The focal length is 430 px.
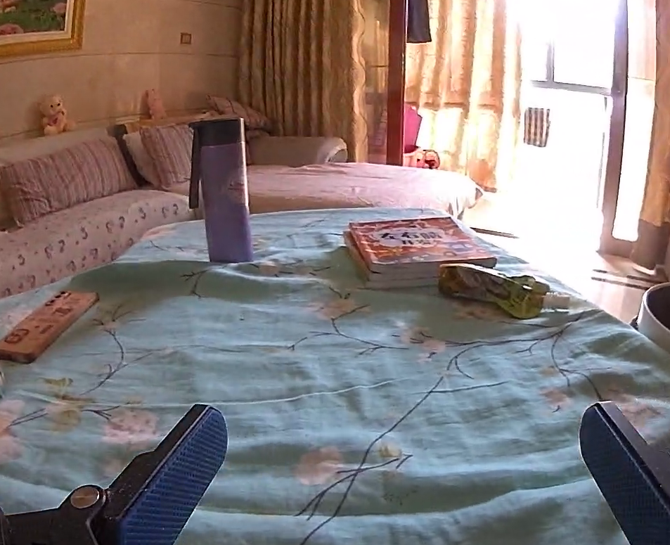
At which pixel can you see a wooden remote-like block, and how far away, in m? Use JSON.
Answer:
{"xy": [46, 327], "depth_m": 0.415}

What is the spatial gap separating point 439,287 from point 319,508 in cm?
31.3

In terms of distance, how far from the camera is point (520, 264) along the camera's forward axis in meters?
0.543

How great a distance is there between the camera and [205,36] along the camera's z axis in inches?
103.55

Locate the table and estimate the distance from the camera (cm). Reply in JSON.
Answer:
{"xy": [392, 383], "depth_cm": 32.4}

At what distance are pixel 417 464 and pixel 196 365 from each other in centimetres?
20.7

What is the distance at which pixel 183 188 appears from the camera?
2.012 metres

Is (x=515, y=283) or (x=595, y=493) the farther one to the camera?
(x=515, y=283)

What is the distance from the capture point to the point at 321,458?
0.249 m

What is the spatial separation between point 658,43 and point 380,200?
5.399 feet

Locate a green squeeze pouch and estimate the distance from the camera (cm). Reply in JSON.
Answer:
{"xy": [494, 288], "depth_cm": 43.8}

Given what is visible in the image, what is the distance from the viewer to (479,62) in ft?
10.906

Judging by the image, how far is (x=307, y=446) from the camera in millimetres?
261

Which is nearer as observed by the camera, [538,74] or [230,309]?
[230,309]

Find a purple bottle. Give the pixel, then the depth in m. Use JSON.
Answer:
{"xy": [227, 190], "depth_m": 0.535}

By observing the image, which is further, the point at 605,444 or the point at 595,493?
the point at 595,493

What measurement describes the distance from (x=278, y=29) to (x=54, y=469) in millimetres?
2999

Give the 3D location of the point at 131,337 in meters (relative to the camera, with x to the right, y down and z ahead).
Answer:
(-0.210, 0.064, 0.405)

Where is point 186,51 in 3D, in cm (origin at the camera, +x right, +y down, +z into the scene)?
(-104.9, -147.5, 255.1)

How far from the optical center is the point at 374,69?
8.840 feet

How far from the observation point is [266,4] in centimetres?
263.4
